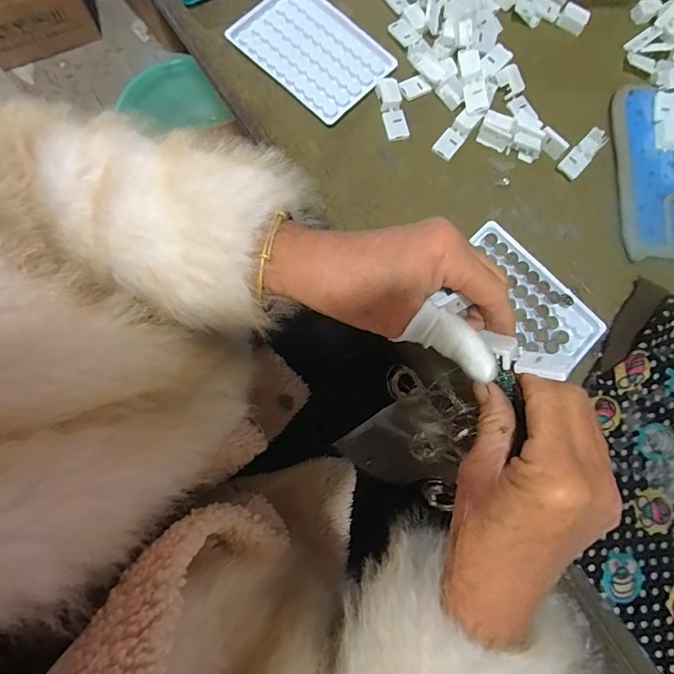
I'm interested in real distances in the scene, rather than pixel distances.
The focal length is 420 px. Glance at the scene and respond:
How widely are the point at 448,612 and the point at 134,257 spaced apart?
0.791 ft

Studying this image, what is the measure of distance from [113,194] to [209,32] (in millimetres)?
254

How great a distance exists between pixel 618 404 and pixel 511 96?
288mm

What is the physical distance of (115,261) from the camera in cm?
23.4

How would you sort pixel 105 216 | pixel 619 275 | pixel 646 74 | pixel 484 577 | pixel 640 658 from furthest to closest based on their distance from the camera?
pixel 646 74 > pixel 619 275 > pixel 640 658 > pixel 105 216 > pixel 484 577

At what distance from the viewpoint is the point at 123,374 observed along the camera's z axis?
0.662ft

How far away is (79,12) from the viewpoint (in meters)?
1.054

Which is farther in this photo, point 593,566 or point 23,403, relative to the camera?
point 593,566

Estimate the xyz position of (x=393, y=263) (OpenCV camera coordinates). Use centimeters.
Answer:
(2.9, -3.7, 21.1)

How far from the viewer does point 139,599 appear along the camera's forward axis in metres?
0.167

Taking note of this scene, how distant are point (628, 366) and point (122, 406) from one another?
35.3cm

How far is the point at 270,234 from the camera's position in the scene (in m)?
0.229

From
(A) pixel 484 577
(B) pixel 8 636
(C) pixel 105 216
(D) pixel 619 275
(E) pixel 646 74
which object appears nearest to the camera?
(B) pixel 8 636

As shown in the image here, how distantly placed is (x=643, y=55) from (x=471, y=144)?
0.202 m

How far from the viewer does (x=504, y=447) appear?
0.731 ft

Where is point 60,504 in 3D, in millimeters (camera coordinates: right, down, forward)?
(-103, 62, 162)

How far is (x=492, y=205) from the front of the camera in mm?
366

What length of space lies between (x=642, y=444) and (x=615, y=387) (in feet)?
0.158

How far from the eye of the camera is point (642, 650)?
0.302 meters

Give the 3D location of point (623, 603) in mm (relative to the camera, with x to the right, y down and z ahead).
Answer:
(209, 193, 307)

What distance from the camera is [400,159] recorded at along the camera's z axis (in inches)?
14.52

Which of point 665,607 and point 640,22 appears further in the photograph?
point 640,22

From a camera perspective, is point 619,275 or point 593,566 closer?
point 593,566
